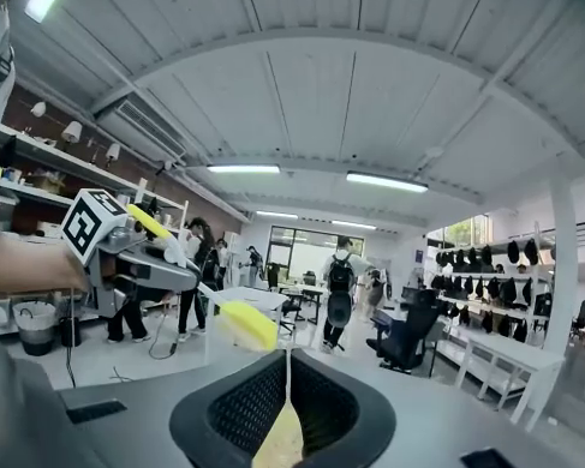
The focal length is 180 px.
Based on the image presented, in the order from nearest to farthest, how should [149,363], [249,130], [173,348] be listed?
[149,363], [173,348], [249,130]

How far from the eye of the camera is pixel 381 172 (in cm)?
266.6

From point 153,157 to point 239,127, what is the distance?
1.755 metres

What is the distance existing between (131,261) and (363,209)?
4723 mm

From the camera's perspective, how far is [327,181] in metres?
3.480

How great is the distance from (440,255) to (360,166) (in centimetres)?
213.8

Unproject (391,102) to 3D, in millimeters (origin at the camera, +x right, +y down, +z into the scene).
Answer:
(961, -1340, 1513)

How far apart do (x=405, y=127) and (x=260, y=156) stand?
2.182 meters

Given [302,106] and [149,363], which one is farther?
[302,106]

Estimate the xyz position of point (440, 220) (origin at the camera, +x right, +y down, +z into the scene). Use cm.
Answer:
(349.2, -42.3, 363.8)

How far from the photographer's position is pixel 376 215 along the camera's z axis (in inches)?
171.19

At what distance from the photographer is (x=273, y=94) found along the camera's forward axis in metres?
1.733

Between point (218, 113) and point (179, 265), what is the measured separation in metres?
2.594

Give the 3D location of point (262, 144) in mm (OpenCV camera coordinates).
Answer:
(-460, -1394, 2708)

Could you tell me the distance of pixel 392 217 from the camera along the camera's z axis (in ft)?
14.021

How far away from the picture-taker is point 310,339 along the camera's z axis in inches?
104.76

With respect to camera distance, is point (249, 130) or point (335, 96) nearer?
point (335, 96)

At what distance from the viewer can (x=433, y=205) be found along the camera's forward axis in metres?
3.324

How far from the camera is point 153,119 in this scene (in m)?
1.939

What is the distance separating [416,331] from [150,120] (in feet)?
13.039

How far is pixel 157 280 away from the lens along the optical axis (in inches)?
7.46

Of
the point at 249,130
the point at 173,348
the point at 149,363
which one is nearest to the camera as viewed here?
the point at 149,363

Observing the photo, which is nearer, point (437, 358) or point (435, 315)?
point (435, 315)
